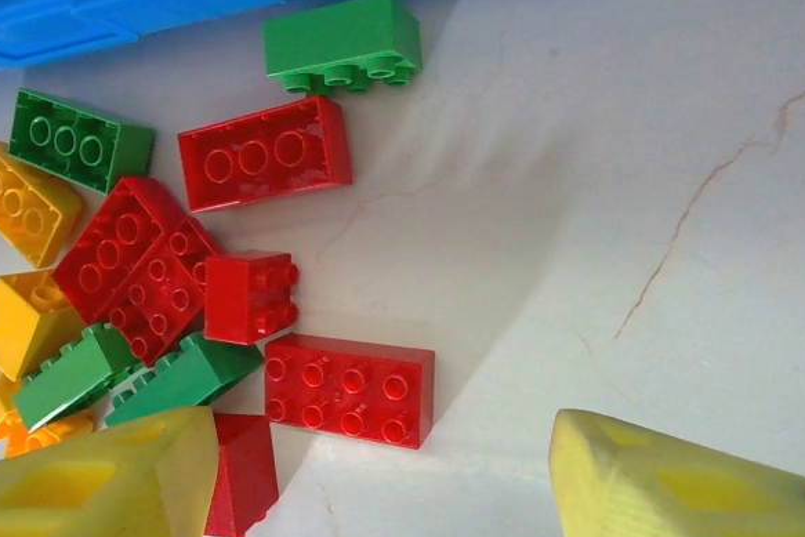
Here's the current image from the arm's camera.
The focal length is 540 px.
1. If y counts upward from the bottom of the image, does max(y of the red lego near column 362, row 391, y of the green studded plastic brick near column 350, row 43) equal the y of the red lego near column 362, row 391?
no
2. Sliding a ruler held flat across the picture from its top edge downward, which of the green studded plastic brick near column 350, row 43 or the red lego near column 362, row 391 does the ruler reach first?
the green studded plastic brick
